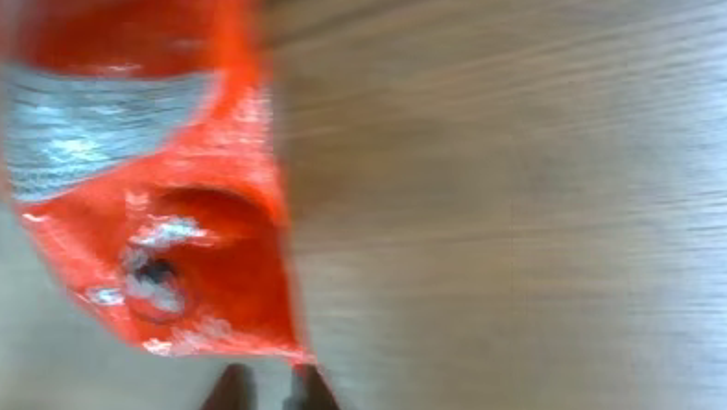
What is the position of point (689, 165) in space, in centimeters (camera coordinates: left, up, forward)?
(-7.4, 1.0, 15.1)

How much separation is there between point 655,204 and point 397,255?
0.230 ft

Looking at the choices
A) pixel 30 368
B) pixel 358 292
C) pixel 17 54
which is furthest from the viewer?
pixel 30 368

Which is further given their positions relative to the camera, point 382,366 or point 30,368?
point 30,368

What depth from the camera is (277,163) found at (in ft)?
0.57

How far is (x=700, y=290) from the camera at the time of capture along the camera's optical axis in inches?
6.98

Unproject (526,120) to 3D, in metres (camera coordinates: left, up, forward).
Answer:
(-0.038, 0.020, 0.150)

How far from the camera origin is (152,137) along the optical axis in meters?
0.13

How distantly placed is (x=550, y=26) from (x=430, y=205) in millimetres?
60

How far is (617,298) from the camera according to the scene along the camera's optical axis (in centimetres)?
18.5

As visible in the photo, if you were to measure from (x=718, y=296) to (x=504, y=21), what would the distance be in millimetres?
100

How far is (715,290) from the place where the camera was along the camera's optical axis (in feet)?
0.58

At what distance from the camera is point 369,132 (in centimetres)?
16.1

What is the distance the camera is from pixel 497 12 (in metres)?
0.13

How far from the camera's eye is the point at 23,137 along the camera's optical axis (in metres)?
0.12

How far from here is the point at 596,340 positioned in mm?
199

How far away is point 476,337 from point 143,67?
143 millimetres

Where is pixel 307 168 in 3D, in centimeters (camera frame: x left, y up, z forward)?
(1.7, 1.0, 17.3)

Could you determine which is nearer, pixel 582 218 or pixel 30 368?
pixel 582 218

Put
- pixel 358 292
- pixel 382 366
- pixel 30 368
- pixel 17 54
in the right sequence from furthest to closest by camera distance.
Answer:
1. pixel 30 368
2. pixel 382 366
3. pixel 358 292
4. pixel 17 54

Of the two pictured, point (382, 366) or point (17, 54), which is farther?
point (382, 366)

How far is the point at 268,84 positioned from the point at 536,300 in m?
0.10

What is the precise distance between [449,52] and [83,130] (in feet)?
0.28
